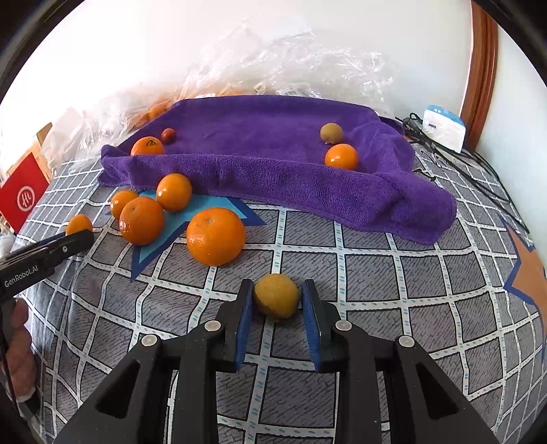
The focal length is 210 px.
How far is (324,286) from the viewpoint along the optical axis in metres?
0.125

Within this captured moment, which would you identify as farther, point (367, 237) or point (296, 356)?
point (367, 237)

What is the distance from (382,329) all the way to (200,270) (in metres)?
0.123

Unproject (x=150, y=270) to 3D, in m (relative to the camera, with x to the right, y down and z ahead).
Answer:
(-0.093, 0.028, 0.133)

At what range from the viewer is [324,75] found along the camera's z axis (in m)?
0.308

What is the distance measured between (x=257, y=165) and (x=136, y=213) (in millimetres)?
102

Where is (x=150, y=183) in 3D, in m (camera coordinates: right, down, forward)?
(-0.126, -0.049, 0.179)

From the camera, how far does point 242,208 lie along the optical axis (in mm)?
171

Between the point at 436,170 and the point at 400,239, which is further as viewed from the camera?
the point at 436,170

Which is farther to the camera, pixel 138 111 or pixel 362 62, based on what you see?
pixel 138 111

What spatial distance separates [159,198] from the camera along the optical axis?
6.22 inches

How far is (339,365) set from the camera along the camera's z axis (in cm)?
6.3

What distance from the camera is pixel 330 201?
15.2 cm

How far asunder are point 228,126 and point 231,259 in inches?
9.04

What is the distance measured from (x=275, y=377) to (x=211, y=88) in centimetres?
46.7

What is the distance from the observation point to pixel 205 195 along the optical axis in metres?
0.183

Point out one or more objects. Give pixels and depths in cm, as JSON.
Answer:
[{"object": "small yellowish fruit", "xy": [276, 295], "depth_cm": 10.4}, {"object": "big orange", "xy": [216, 236], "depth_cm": 12.3}, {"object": "purple towel", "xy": [274, 161], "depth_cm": 15.1}]

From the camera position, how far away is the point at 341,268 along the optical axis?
132 millimetres
